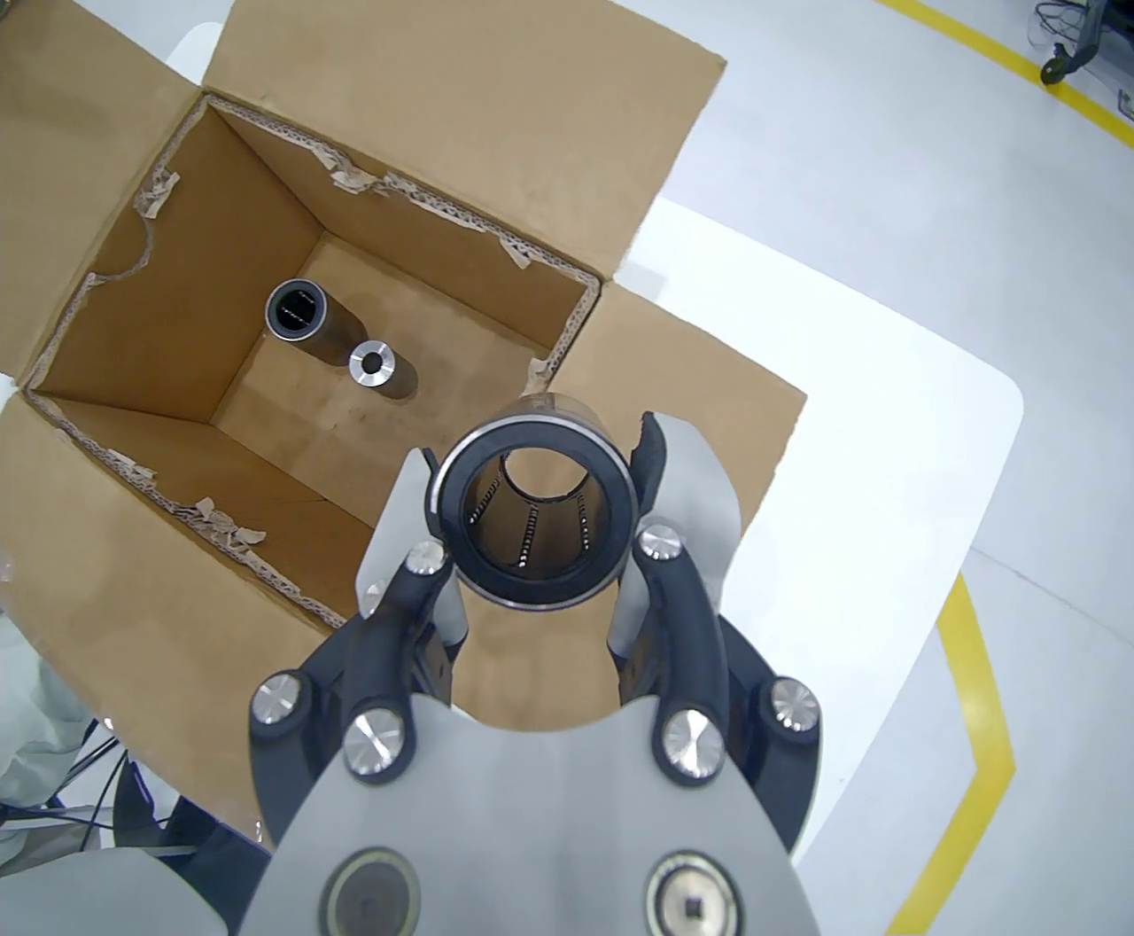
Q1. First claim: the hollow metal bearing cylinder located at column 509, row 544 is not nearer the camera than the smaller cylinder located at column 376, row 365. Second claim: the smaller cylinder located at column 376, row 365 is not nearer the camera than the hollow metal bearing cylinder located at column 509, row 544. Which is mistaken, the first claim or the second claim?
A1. the first claim

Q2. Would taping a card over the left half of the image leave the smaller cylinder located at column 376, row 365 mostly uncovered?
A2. no

